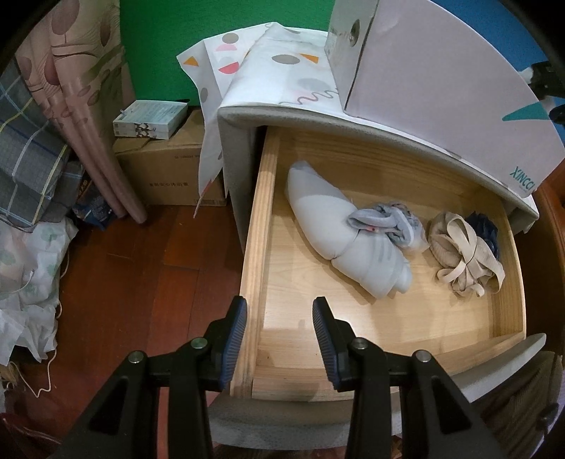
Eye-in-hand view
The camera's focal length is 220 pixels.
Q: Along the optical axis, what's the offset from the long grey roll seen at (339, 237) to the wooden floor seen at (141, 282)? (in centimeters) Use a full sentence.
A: Relative to the long grey roll seen at (339, 237), the wooden floor seen at (141, 282) is further back by 31.4 cm.
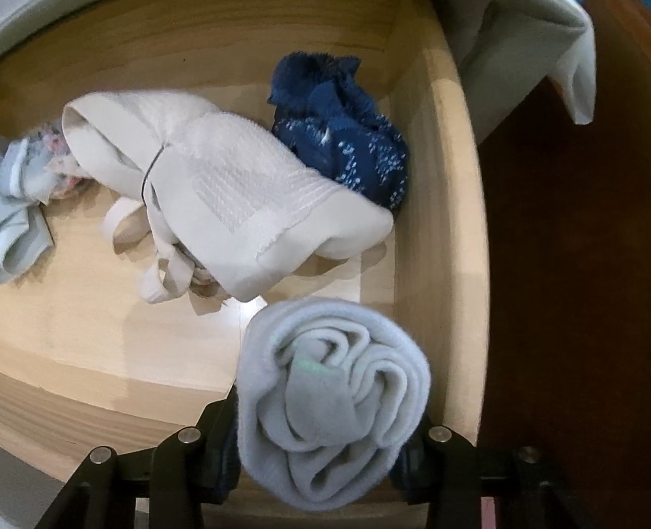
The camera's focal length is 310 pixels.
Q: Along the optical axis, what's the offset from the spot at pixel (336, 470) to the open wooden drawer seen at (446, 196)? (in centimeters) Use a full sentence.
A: Relative to the spot at pixel (336, 470), the open wooden drawer seen at (446, 196) is further back by 5.4 cm.
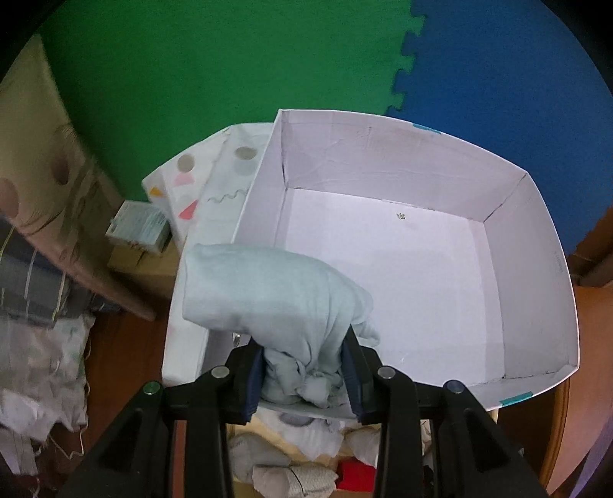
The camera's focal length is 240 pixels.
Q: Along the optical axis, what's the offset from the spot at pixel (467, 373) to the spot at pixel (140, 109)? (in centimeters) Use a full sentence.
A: Relative to the spot at pixel (467, 373), the spot at pixel (140, 109) is further back by 13.2 cm.
